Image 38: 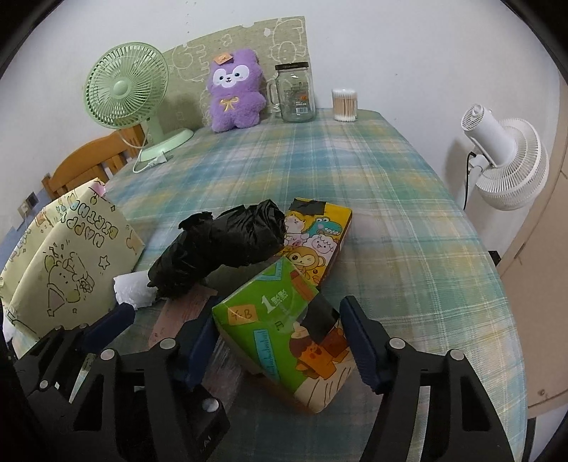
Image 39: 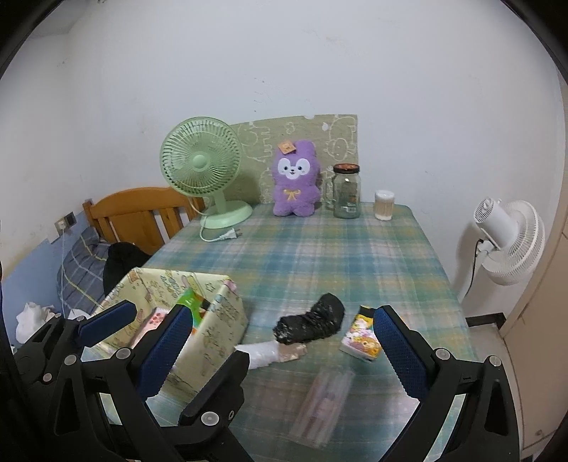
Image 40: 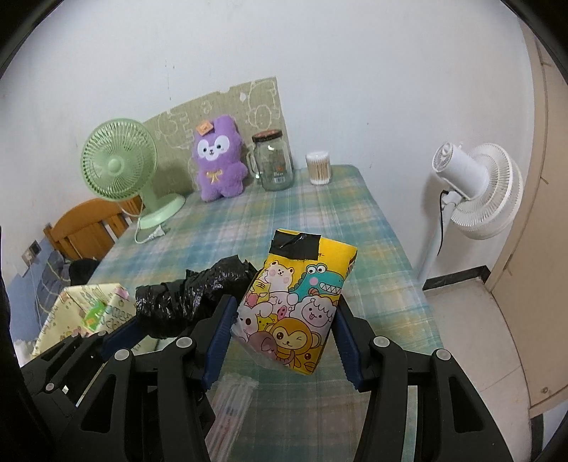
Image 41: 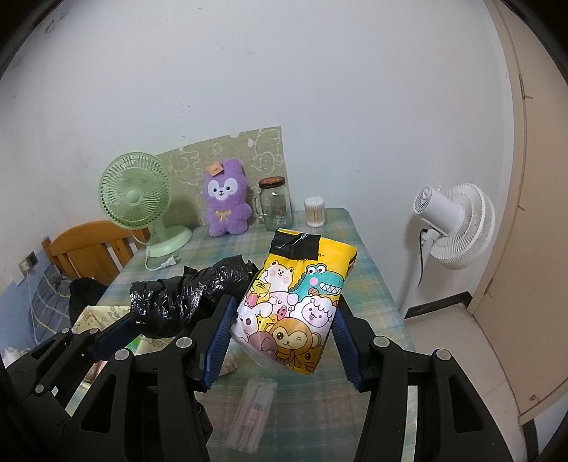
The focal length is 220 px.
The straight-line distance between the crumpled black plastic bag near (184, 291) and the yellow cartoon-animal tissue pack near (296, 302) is 0.07 m.
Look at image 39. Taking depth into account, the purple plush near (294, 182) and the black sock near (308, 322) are 0.41 m apart.
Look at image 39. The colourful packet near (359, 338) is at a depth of 0.25 m.
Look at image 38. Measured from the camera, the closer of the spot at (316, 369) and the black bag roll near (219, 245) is the spot at (316, 369).
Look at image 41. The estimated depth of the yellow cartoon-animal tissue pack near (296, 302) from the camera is 0.11 m.
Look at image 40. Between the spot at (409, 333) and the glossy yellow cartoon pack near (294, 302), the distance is 0.18 m.
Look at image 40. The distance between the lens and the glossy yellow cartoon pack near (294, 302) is 0.11 m.
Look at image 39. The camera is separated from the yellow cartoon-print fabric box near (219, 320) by 0.24 m.
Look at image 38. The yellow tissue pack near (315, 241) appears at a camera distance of 0.15 m.
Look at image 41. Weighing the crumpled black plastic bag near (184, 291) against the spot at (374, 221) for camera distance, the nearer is the crumpled black plastic bag near (184, 291).
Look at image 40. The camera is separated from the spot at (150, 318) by 0.12 m.
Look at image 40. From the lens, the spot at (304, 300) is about 0.10 m away.
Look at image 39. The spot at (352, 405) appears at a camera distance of 0.19 m.
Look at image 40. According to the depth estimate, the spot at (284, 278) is 0.12 m from the camera.
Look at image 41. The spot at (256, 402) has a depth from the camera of 0.21 m.
